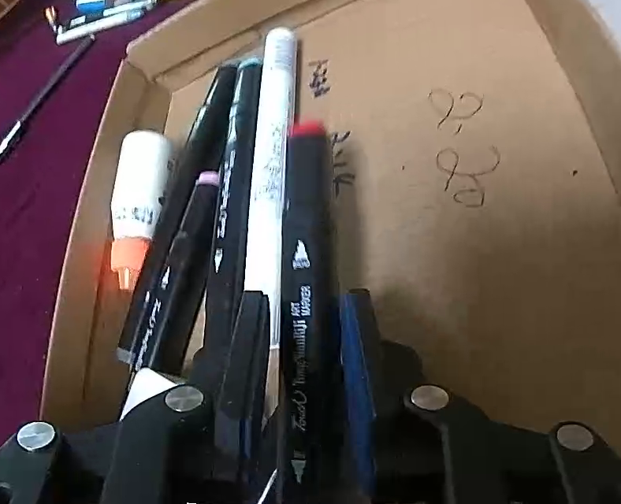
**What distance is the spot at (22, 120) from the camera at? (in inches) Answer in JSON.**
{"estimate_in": 14.0}

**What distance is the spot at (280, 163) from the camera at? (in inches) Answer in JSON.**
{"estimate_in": 6.9}

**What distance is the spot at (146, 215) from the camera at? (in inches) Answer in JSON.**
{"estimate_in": 7.7}

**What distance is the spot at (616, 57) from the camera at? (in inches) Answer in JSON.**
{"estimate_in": 3.8}

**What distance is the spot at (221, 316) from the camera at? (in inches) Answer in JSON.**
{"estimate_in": 6.3}

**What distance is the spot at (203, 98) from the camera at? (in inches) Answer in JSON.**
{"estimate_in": 9.4}

